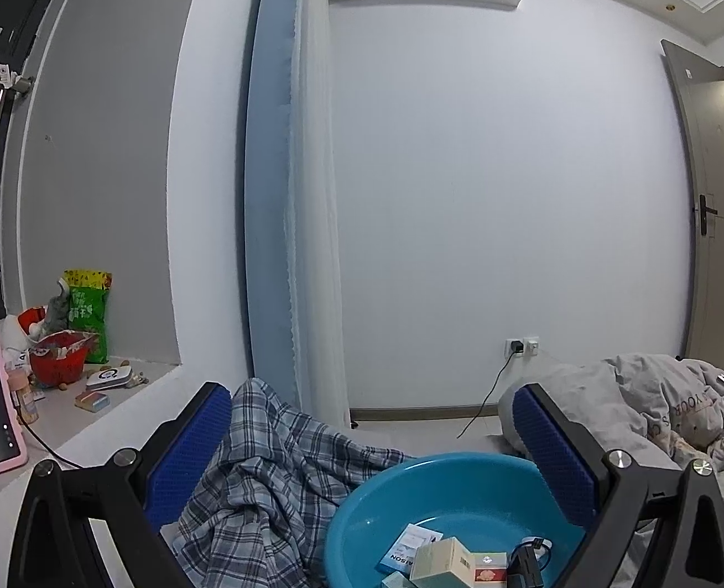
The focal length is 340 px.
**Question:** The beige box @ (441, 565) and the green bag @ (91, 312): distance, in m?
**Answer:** About 0.796 m.

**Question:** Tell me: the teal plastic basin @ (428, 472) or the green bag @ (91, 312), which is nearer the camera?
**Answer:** The teal plastic basin is nearer.

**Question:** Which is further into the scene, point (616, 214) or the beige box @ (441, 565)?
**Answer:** It's point (616, 214).

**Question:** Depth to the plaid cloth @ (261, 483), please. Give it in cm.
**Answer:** 43.4 cm or so.

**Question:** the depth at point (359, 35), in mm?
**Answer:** I'd estimate 1291 mm.

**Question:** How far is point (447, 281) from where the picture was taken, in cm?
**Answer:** 144.8 cm or so.

